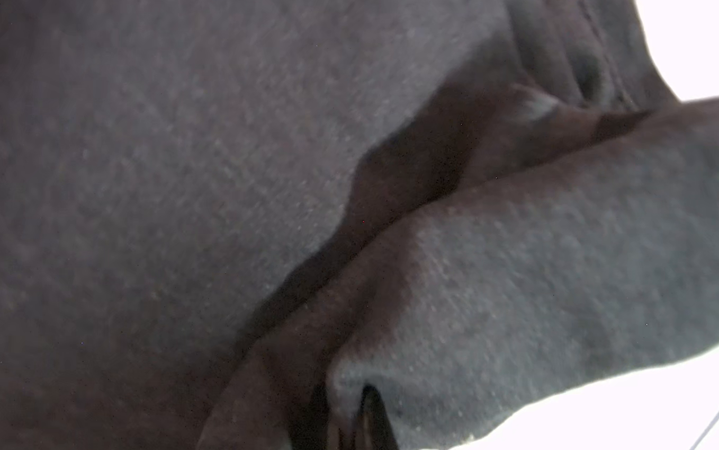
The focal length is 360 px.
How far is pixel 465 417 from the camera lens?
105mm

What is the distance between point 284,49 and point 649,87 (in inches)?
5.45

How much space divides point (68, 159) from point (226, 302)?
51 millimetres

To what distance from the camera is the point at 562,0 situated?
4.64 inches

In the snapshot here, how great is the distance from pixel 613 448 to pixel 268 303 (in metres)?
0.19

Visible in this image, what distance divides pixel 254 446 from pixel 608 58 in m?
0.16

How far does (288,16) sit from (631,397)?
0.718 ft

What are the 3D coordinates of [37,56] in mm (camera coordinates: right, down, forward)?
(-69, -34, 72)

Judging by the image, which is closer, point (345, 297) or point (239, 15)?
point (239, 15)

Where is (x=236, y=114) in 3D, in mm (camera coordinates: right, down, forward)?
(-30, -25, 84)

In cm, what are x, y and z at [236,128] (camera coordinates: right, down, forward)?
(-3.0, -2.2, 8.5)

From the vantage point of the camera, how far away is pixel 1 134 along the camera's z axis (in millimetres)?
73

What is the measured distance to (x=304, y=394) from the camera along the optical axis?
0.317 ft

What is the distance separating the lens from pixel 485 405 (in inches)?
4.12

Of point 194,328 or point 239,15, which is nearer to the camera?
point 239,15

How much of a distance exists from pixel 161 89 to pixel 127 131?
0.01 meters

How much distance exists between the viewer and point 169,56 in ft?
0.25

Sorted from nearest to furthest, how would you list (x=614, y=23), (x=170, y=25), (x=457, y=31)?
(x=170, y=25), (x=457, y=31), (x=614, y=23)

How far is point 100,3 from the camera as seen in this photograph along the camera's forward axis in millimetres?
73

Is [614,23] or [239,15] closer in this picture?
[239,15]

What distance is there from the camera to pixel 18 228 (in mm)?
78

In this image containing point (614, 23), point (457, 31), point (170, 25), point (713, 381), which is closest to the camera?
point (170, 25)

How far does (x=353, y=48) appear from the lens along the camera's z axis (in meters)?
0.09
